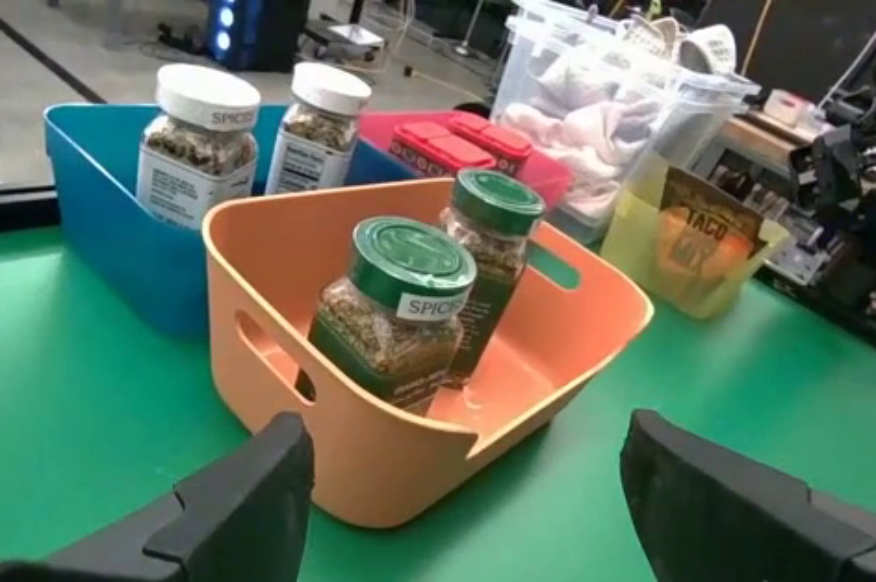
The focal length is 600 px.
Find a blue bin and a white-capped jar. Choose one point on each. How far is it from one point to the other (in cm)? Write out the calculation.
Blue bin: at (147, 253), depth ≈ 27.0 cm
White-capped jar: at (195, 169), depth ≈ 27.4 cm
Gap in the image plane ≈ 4.4 cm
Depth gap = 27.4 - 27.0 = 0.4 cm
Distance = √(gap in the image plane² + depth gap²) = √(4.4² + 0.4²) = 4.4 cm
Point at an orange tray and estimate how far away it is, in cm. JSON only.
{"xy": [398, 456], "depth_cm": 19.7}
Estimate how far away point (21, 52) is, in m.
2.640
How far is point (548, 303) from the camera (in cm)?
36.0
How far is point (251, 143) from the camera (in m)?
0.294
